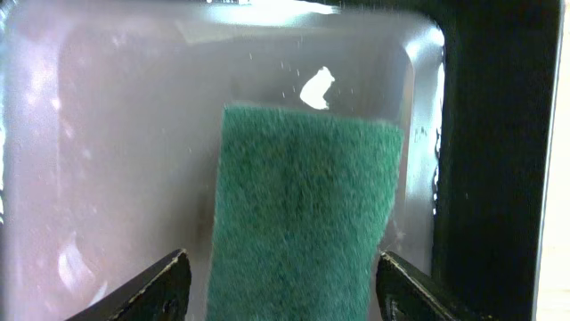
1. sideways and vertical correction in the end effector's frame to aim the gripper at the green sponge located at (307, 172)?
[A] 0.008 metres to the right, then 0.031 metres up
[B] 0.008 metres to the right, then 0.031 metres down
[A] 0.008 metres to the right, then 0.031 metres up
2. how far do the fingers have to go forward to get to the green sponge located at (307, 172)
0.006 metres.
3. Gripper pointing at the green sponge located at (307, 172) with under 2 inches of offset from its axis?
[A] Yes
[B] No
[A] Yes
